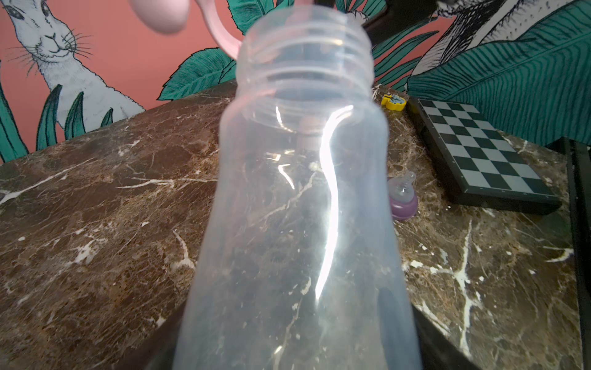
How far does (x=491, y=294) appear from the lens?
244mm

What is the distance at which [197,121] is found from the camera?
42.8 centimetres

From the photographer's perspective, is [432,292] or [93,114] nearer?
[432,292]

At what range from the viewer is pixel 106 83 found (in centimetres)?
40.5

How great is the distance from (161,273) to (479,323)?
0.35 metres

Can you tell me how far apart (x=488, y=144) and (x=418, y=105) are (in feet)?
0.50

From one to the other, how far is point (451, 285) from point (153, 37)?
0.65m

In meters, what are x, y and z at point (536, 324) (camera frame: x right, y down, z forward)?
(0.270, 0.148, 0.227)

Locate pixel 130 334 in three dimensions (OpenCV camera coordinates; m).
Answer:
(-0.153, 0.139, 0.199)

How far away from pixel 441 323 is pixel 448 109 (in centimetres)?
43.2

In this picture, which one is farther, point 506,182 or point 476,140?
point 476,140

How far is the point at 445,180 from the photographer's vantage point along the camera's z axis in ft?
1.15

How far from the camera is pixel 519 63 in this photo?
465 millimetres

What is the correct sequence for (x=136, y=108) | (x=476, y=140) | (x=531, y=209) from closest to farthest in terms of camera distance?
(x=531, y=209)
(x=476, y=140)
(x=136, y=108)

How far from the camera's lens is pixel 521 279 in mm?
258

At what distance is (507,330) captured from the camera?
222mm

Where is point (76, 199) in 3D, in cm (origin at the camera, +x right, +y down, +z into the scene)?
(-30.0, 2.7, 29.0)

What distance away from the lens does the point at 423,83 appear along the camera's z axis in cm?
60.7

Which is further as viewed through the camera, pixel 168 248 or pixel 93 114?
pixel 93 114

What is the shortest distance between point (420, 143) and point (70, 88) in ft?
2.21

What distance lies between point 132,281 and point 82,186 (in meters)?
0.18

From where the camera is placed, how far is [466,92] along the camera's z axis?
551 mm

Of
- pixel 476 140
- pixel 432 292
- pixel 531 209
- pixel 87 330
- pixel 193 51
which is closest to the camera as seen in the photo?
pixel 87 330
